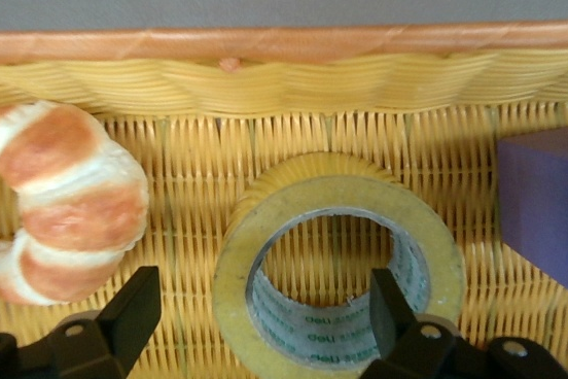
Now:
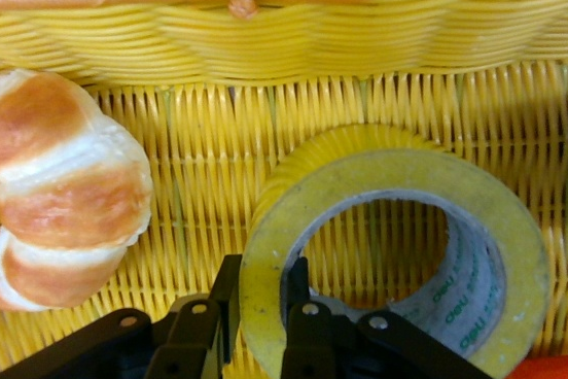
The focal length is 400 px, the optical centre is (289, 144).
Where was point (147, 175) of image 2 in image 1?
[145, 191]
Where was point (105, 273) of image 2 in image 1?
[106, 273]
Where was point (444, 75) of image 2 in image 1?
[394, 114]
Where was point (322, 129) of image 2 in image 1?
[293, 154]
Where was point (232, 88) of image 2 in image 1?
[218, 119]
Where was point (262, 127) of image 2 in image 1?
[243, 152]
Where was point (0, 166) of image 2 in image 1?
[26, 181]
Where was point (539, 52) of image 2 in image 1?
[470, 98]
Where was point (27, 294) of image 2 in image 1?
[39, 289]
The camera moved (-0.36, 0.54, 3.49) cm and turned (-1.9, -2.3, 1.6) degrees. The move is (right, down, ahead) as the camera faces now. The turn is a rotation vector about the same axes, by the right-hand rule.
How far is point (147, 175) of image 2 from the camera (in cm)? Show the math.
Match in image 1: (145, 191)
Lens distortion: small
Corrected for the turn = (145, 191) rotated by (1.9, 2.3, -1.6) degrees = (165, 181)
Parallax in x = 165 - 147 = 18 px
Pixels from centre = 165 - 289 = -124 px
Depth = (focal length * move right - pixels from centre * move ahead) / parallax = (400 * (-0.36) - (-124) * 3.49) / 18 = (-144 - (-432.76)) / 18 = 288.76 / 18 = 16.0 cm
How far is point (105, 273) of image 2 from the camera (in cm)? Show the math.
Match in image 1: (106, 273)
Lens distortion: small
Corrected for the turn = (106, 273) rotated by (1.9, 2.3, -1.6) degrees = (130, 261)
Parallax in x = 130 - 105 = 25 px
Pixels from centre = 130 - 289 = -159 px
Depth = (focal length * move right - pixels from centre * move ahead) / parallax = (400 * (-0.36) - (-159) * 3.49) / 25 = (-144 - (-554.91)) / 25 = 410.91 / 25 = 16.4 cm
